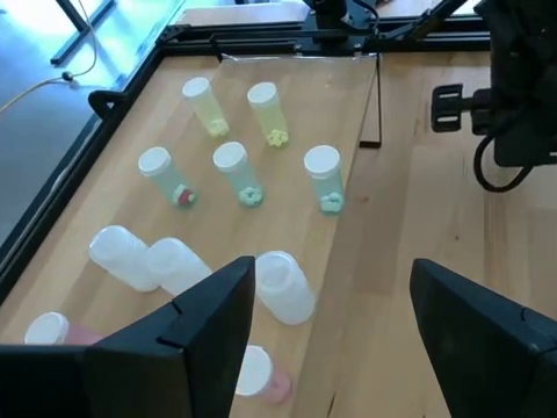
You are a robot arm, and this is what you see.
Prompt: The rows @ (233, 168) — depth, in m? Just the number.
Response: 0.298

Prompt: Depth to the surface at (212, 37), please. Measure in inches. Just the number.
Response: 29.3

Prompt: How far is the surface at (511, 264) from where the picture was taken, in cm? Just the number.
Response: 39.7

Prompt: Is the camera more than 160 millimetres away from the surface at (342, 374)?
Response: yes

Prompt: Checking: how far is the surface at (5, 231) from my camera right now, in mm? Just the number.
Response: 1902

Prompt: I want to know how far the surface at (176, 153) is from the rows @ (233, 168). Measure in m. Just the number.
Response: 0.133

